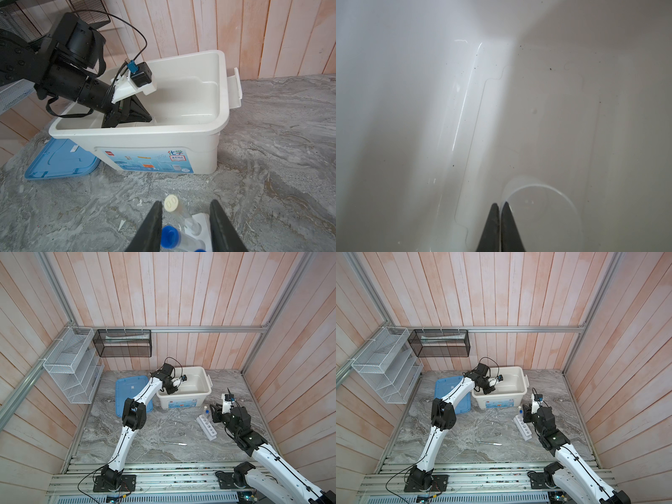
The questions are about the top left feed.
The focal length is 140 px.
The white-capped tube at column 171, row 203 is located 51 millimetres from the end effector's fingertips.
